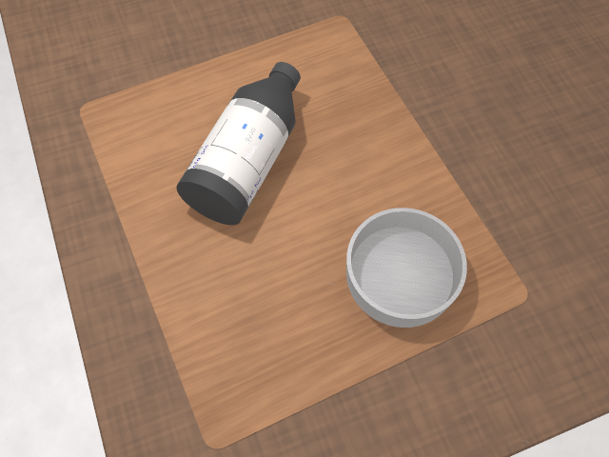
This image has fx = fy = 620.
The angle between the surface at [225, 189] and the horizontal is 31 degrees.
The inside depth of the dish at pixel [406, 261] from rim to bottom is 29 mm.
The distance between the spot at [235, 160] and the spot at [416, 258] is 192 mm.
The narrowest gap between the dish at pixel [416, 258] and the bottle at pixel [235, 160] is 100 mm.
